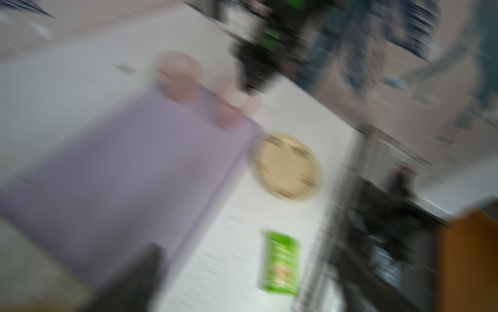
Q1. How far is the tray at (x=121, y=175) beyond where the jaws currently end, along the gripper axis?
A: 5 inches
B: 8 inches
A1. B

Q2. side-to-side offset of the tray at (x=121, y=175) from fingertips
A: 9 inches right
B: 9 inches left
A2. B

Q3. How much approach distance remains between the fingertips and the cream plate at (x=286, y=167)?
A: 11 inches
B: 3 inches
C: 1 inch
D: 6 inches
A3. A

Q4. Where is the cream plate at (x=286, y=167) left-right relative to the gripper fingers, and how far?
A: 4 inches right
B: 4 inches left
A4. A

